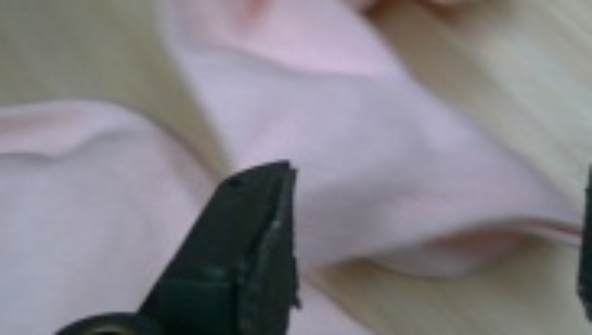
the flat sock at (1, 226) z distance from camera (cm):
17.8
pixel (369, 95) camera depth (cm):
15.2
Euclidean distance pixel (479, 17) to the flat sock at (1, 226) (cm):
12.9
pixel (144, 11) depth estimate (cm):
19.9
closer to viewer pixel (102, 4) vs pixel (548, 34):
pixel (548, 34)
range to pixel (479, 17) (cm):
18.0
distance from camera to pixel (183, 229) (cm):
17.0
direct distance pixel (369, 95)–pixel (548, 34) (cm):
5.7
